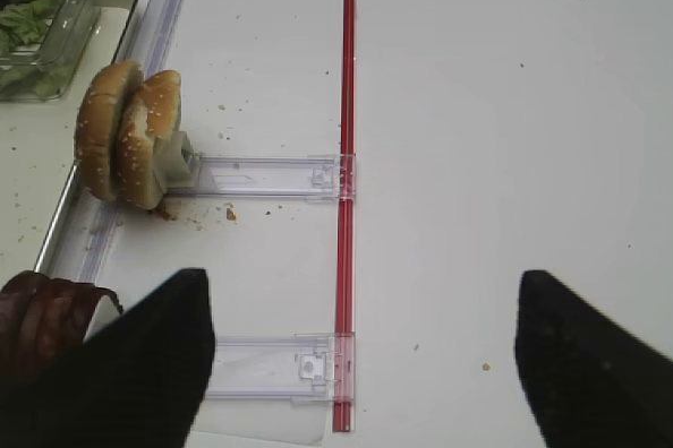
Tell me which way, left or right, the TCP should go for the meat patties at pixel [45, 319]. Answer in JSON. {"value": "left"}
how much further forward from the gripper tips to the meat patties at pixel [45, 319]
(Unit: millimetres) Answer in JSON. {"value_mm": 123}
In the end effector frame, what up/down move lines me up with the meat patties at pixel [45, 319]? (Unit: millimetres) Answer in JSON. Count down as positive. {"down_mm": 96}
